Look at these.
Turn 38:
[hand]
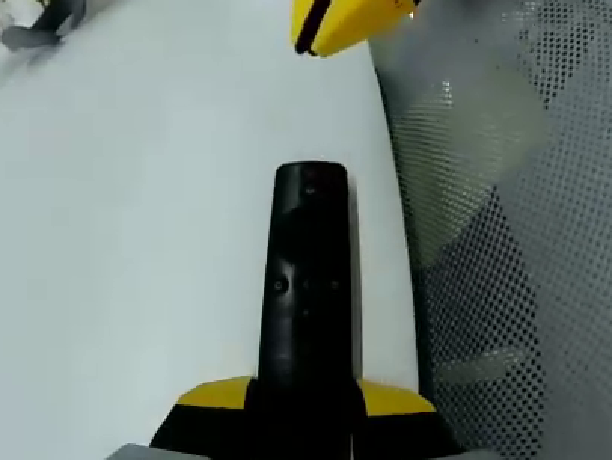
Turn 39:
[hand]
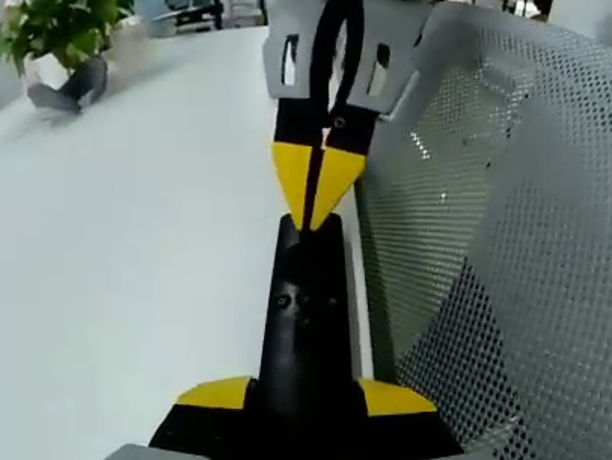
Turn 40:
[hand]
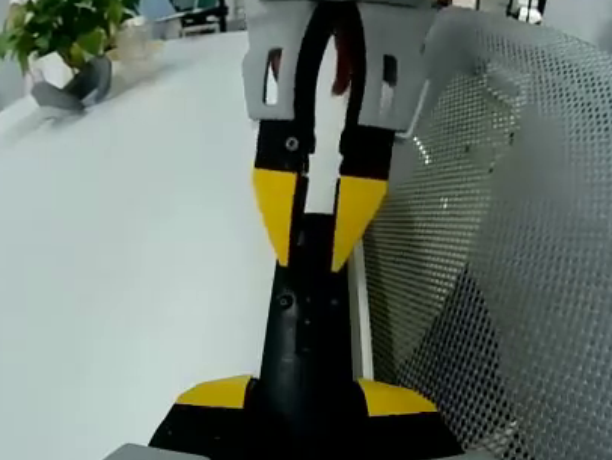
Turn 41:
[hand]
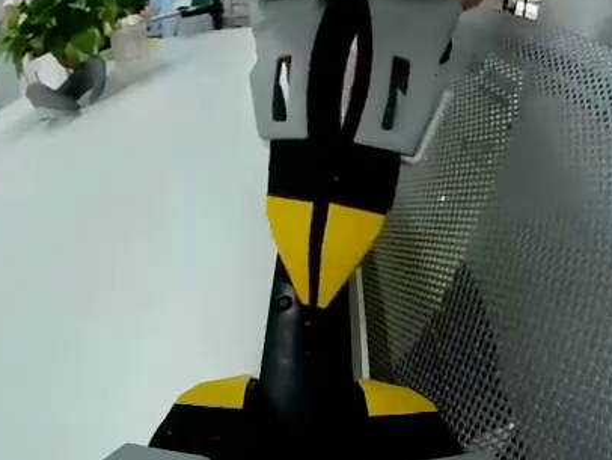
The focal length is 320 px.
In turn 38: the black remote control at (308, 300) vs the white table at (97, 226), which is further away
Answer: The white table
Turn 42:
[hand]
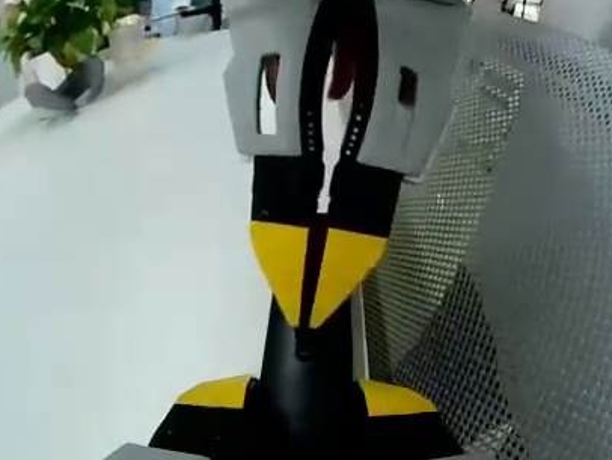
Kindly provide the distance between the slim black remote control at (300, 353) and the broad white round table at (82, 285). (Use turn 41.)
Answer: Roughly 14.8 centimetres
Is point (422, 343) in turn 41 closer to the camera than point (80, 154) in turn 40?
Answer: Yes
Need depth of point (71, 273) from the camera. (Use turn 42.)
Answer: Roughly 16.8 centimetres
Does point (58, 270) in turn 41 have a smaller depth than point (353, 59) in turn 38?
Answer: Yes
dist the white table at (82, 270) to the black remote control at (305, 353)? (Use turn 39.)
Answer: Roughly 16.0 centimetres
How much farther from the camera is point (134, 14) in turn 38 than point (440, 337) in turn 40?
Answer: 17.6 centimetres
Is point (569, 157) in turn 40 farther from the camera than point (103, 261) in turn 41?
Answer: No
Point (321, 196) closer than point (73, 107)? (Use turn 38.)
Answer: Yes
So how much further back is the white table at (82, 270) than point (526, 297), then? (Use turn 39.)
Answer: Roughly 5.2 centimetres
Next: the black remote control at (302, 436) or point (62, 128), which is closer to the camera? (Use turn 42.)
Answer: The black remote control at (302, 436)
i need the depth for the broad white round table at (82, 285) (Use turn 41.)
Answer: Roughly 16.2 centimetres
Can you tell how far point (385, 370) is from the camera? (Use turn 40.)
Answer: Roughly 14.4 centimetres
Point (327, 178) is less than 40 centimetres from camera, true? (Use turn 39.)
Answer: Yes
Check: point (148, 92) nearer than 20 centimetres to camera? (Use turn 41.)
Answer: No
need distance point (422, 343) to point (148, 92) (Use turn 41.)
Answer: Roughly 53.7 centimetres
